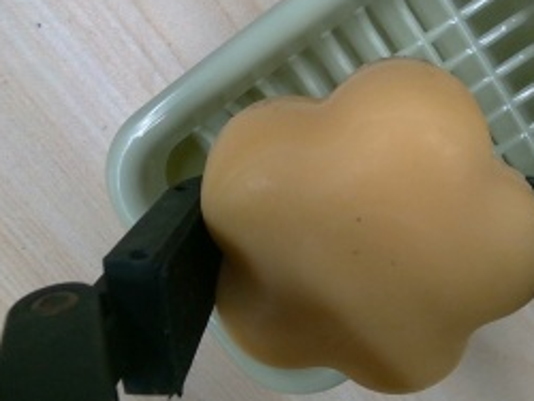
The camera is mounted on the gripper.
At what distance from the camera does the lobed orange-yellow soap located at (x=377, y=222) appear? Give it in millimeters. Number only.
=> 72
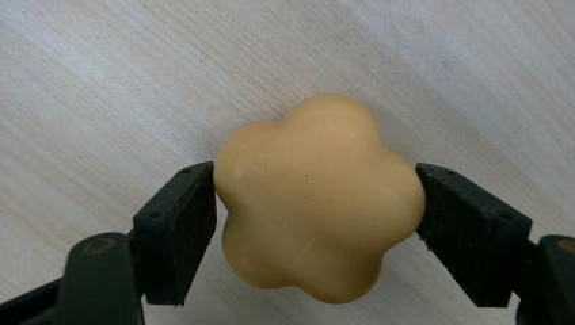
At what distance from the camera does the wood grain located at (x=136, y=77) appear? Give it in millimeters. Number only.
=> 112
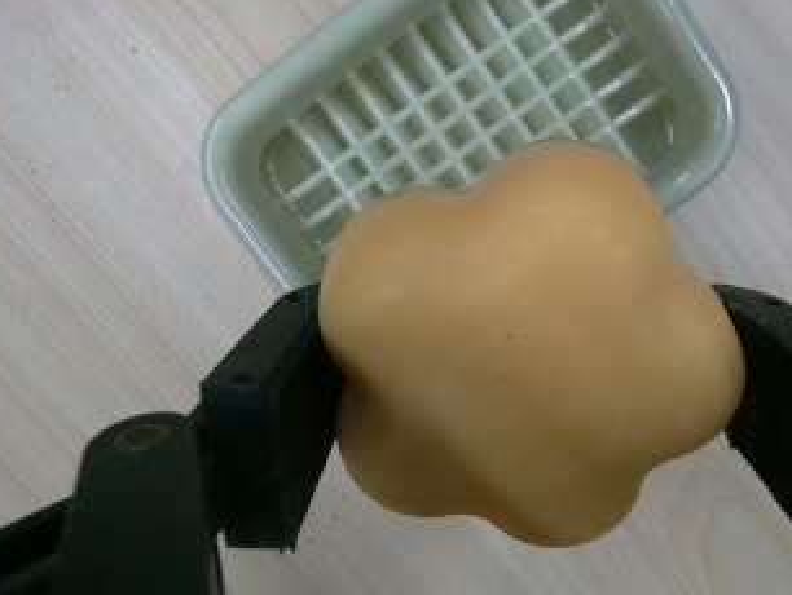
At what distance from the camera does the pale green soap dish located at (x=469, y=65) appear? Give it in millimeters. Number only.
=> 152
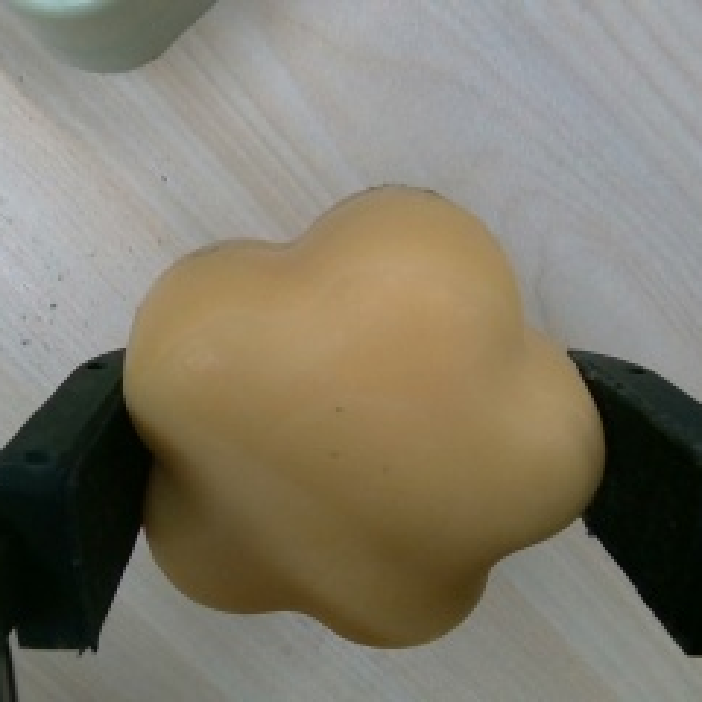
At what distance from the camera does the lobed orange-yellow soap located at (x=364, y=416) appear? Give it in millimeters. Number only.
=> 72
